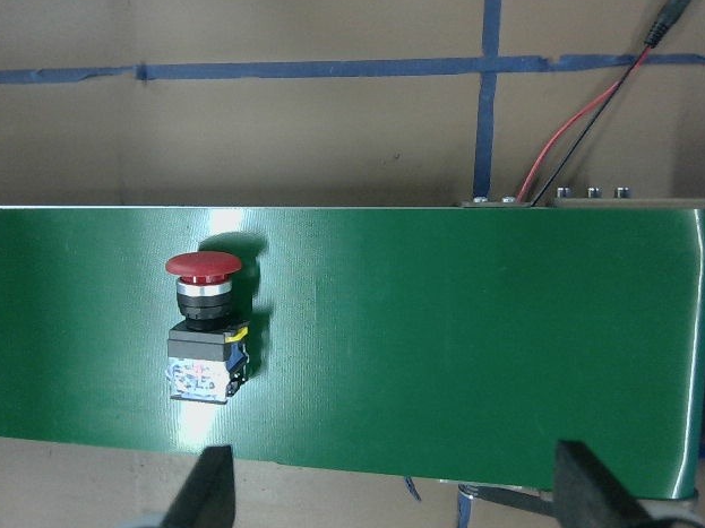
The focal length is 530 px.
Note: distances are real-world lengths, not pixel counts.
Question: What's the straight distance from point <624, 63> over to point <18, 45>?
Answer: 412 millimeters

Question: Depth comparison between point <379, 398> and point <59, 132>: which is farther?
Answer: point <59, 132>

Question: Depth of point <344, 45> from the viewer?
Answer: 341 millimeters

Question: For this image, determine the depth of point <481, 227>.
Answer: 272 millimeters

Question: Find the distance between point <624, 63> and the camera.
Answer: 313 millimeters

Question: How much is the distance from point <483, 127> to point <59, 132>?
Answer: 301 millimeters

